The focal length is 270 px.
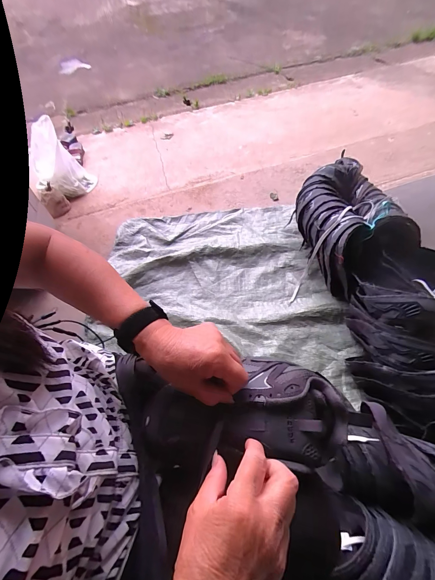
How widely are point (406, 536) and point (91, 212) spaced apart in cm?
138.5

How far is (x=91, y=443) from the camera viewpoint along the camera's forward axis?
0.874ft

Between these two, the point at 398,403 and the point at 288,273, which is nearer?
the point at 398,403

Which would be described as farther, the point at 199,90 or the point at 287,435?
the point at 199,90

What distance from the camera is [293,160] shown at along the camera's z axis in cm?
134.0

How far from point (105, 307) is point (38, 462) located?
162mm

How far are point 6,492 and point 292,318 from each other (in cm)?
75.3

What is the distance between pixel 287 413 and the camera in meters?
0.30

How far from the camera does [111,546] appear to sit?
27.2 cm

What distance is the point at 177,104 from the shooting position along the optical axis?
5.892 feet

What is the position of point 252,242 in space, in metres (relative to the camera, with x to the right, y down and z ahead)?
(0.127, -0.173, 0.995)

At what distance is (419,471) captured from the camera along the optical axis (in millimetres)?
503

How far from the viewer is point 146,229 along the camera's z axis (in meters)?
1.06

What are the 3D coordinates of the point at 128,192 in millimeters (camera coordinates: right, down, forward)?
(-419, -460, 1279)

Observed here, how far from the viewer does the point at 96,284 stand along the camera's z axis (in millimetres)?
325

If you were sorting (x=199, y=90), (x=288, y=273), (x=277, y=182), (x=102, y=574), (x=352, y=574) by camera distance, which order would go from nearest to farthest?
(x=102, y=574), (x=352, y=574), (x=288, y=273), (x=277, y=182), (x=199, y=90)

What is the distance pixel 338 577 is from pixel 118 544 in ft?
1.29

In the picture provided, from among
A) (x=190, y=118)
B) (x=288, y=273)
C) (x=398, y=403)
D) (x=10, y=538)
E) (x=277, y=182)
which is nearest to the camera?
(x=10, y=538)

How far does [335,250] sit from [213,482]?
0.68 m

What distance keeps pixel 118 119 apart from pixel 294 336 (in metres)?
1.70

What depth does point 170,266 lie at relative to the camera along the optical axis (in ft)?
3.12

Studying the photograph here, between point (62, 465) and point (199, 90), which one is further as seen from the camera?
point (199, 90)

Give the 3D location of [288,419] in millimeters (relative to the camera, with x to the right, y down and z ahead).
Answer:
(79, 144, 301)
